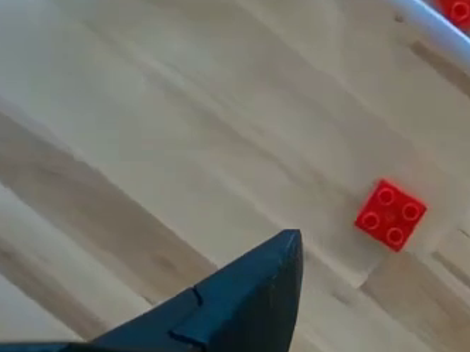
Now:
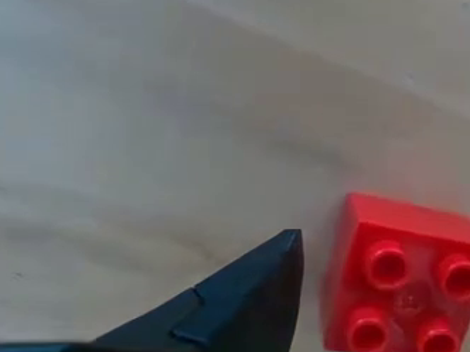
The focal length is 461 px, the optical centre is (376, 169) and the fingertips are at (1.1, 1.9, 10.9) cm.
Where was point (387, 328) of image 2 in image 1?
[378, 220]
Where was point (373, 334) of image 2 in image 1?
[372, 219]
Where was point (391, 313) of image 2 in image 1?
[382, 215]
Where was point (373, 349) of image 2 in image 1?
[370, 226]
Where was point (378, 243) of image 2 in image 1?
[385, 187]
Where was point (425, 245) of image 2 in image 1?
[404, 191]
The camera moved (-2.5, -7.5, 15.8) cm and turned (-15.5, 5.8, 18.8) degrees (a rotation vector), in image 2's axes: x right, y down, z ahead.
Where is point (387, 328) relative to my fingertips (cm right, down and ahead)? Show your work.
In image 1: (378, 220)
Lens distortion: small
With the camera's turn undone = (378, 220) rotated by (15.5, -5.8, -18.8) degrees = (328, 101)
Parallax in y = 101 - 328 = -227 px
Pixels from centre = 101 - 169 = -68 px
Depth = (focal length × move down - pixels from centre × move ahead) / parallax = (461 × (-7.5) - (-68) × 15.8) / (-227) = (-3457.5 - (-1074.4)) / (-227) = -2383.1 / (-227) = 10.5 cm
Right of the camera = (x - centre x) × depth / focal length = (387 - 376) × 10.5 / 461 = 0.3 cm
Down from the camera = (y - centre y) × depth / focal length = (328 - 169) × 10.5 / 461 = 3.6 cm
From the fingertips = (right, down, depth) - fingertips = (0.3, 3.6, 10.5) - (1.1, 1.9, 10.9) = (-0.8, 1.7, -0.4) cm
Is that point where the fingertips would close? maybe
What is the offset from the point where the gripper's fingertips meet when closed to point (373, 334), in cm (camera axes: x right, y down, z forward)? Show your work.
In image 1: (372, 219)
Lens distortion: small
With the camera's turn undone = (372, 219) rotated by (15.5, -5.8, -18.8) degrees = (321, 102)
Parallax in y = 102 - 334 = -232 px
Pixels from centre = 102 - 169 = -67 px
Depth = (focal length × move down - pixels from centre × move ahead) / parallax = (461 × (-7.5) - (-67) × 15.8) / (-232) = (-3457.5 - (-1058.6)) / (-232) = -2398.9 / (-232) = 10.3 cm
Right of the camera = (x - centre x) × depth / focal length = (373 - 376) × 10.3 / 461 = -0.1 cm
Down from the camera = (y - centre y) × depth / focal length = (334 - 169) × 10.3 / 461 = 3.7 cm
From the fingertips = (right, down, depth) - fingertips = (-0.1, 3.7, 10.3) - (1.1, 1.9, 10.9) = (-1.2, 1.8, -0.6) cm
Is that point where the fingertips would close? maybe
